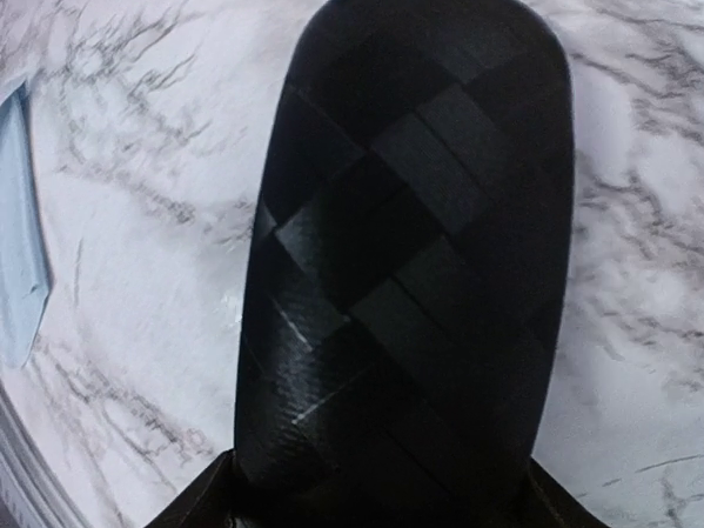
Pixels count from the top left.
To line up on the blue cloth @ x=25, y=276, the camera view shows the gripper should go up.
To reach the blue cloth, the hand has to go left.
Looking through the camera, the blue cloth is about 15.4 centimeters away.
